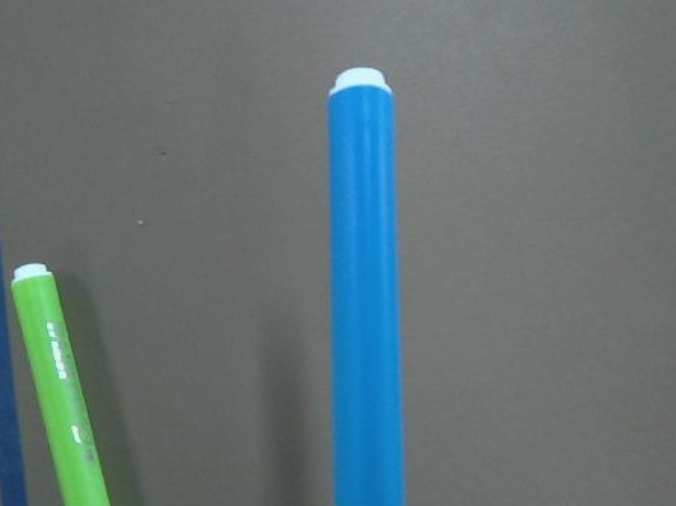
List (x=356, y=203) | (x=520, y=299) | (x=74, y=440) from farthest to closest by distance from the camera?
1. (x=520, y=299)
2. (x=74, y=440)
3. (x=356, y=203)

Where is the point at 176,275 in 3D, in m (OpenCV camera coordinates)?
(-0.063, 0.009, 0.271)

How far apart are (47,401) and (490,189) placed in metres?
0.18

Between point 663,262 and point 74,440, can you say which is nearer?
point 74,440

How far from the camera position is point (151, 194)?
0.898 ft

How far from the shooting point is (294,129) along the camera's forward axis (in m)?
0.28

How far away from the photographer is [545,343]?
10.61 inches

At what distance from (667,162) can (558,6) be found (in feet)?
0.25

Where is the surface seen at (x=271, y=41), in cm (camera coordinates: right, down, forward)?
(-2.7, -8.7, 28.0)

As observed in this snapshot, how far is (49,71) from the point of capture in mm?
279

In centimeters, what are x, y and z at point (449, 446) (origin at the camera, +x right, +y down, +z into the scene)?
(4.1, 7.2, 26.6)

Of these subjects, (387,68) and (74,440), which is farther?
(387,68)

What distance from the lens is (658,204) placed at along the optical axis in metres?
0.27

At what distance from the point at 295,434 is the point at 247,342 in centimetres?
3.9

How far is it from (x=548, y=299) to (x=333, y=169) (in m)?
0.15

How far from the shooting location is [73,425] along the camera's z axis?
25.1 centimetres

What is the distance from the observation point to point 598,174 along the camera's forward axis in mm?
275

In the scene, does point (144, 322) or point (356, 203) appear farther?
point (144, 322)

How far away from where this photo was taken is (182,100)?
0.910 feet

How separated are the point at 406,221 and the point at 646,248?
0.09m

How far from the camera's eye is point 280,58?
10.99 inches

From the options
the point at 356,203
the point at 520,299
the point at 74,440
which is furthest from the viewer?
the point at 520,299

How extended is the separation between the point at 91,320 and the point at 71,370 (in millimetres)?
21
